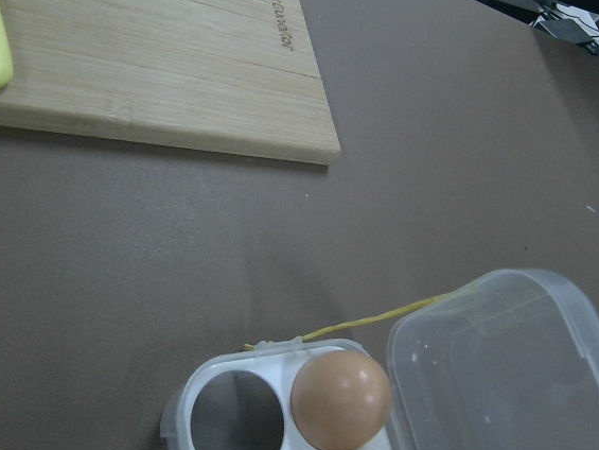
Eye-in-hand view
Out of pixel (592, 328) and pixel (64, 160), closest to the camera is pixel (592, 328).
Taking depth into account, pixel (46, 58) and pixel (259, 104) are 4.8 inches apart.
Pixel (259, 104) lies at roughly 12.3 inches from the camera.
From where the picture was taken, pixel (112, 395) is about 8.3 inches away.
The camera sees pixel (33, 111) at a depth of 9.2 inches.
The depth of pixel (169, 98) is 10.9 inches.
Pixel (46, 58) lies at roughly 9.8 inches from the camera.
